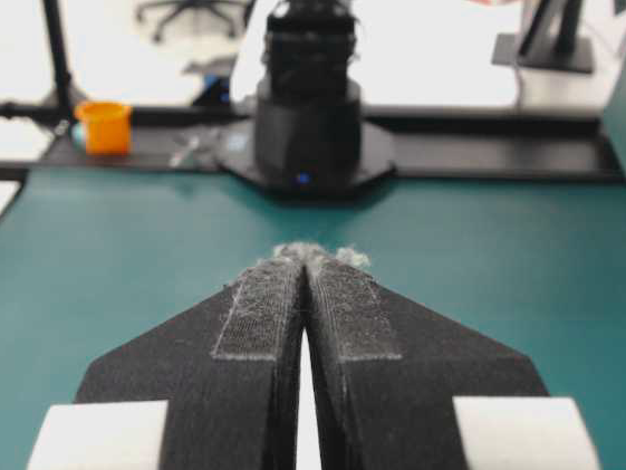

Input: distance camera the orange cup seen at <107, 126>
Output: Looks like 0.83 meters.
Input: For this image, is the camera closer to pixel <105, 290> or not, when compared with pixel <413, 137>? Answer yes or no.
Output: yes
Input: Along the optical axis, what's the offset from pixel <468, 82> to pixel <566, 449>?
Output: Close to -1.05 meters.
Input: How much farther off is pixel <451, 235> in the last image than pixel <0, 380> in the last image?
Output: About 0.64 meters further away.
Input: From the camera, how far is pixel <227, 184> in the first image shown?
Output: It's about 0.79 meters away.
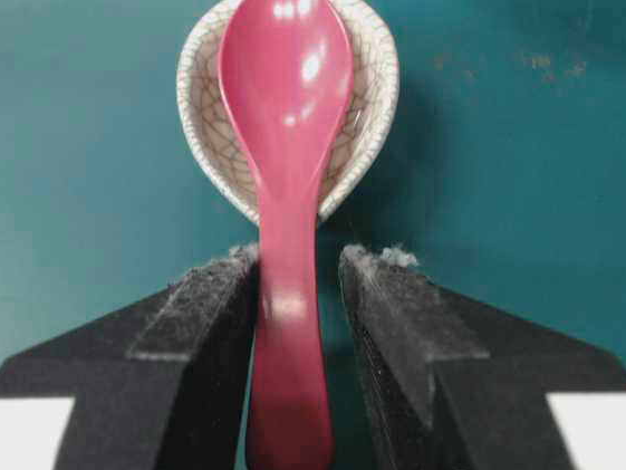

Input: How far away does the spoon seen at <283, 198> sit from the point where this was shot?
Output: That's 0.17 meters.
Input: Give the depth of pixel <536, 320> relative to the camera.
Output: Its depth is about 0.19 meters.
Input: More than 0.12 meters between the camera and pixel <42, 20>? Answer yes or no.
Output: yes
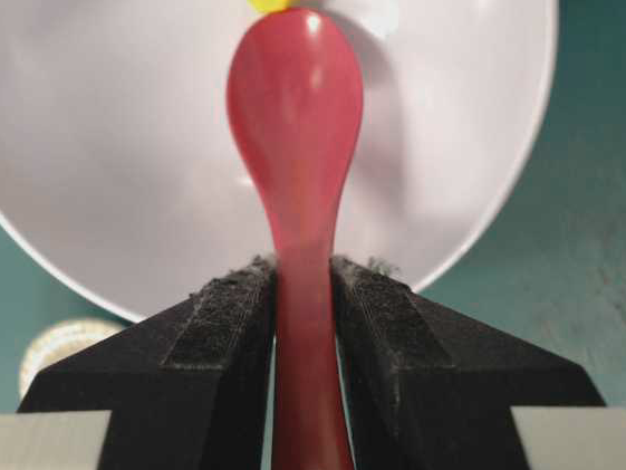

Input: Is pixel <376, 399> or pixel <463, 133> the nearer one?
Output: Pixel <376, 399>.
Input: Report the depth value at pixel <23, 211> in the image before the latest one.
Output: Roughly 0.21 meters from the viewpoint.
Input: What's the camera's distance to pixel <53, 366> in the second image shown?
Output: It's about 0.08 meters away.
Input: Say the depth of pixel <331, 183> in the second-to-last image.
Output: Depth: 0.19 meters.
